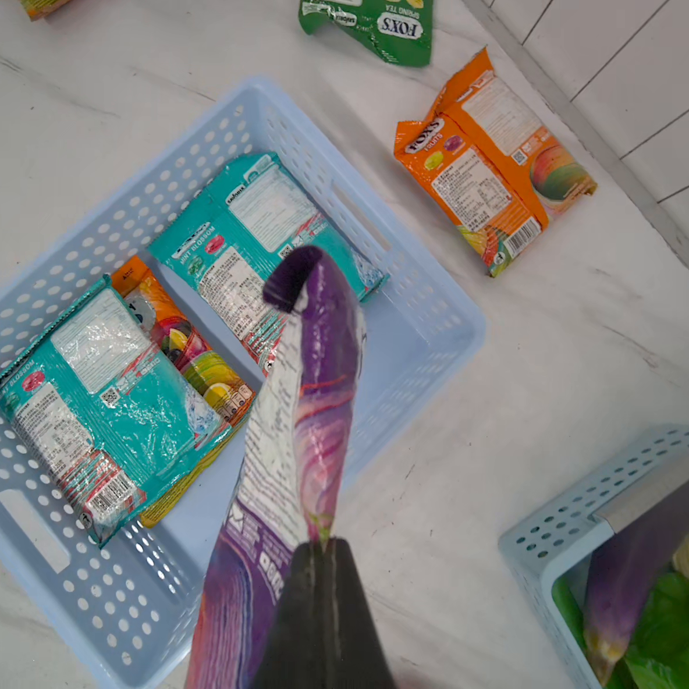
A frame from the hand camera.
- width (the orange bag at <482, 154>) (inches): 5.9
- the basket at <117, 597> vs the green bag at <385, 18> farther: green bag
